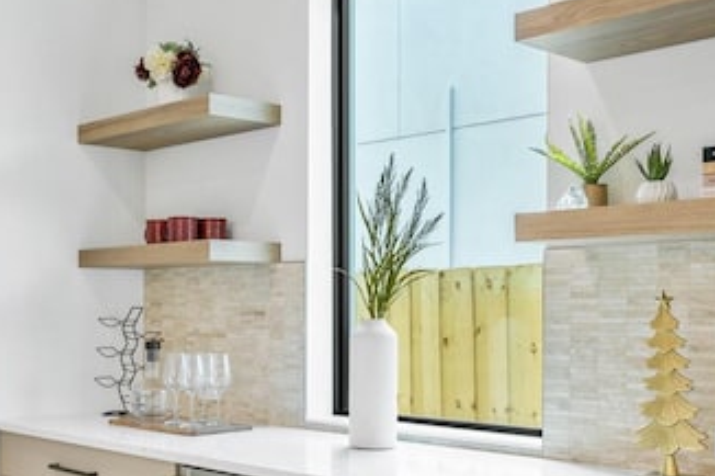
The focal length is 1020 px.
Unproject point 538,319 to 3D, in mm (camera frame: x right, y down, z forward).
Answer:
(474, 216, 2738)

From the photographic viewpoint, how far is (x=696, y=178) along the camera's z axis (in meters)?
2.32

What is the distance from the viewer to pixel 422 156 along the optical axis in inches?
121

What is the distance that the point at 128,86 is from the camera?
3.71 metres

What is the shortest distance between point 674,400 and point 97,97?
2315mm

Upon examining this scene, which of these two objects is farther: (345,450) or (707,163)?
(345,450)

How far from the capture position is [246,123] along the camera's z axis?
3246 mm

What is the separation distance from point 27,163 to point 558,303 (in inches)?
72.8

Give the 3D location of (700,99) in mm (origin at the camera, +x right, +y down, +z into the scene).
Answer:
(748, -300, 2336)

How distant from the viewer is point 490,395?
2.85 m

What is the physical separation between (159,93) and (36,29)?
48 centimetres

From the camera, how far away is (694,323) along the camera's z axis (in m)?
2.30

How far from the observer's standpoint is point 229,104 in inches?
123

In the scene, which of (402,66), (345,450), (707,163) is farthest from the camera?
(402,66)

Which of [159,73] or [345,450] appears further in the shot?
[159,73]

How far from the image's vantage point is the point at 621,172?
8.04 feet

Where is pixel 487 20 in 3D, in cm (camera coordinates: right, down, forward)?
(36, -61, 295)

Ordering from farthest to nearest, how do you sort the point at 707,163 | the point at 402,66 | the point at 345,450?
the point at 402,66 → the point at 345,450 → the point at 707,163

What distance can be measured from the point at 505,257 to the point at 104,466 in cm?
125

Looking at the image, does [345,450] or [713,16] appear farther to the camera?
[345,450]

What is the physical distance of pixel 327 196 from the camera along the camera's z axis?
3.22m

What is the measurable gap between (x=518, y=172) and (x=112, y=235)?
1.55 metres

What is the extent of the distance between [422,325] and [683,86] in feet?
3.39
